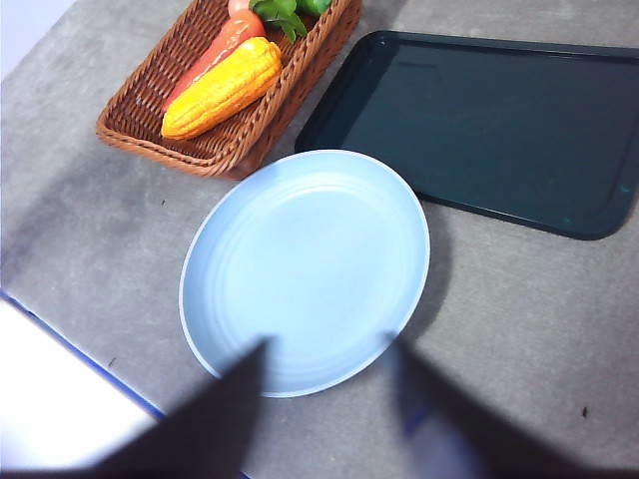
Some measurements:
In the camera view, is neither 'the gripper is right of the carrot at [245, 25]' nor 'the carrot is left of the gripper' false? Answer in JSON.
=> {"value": "yes"}
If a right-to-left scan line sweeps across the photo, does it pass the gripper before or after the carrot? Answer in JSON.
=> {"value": "before"}
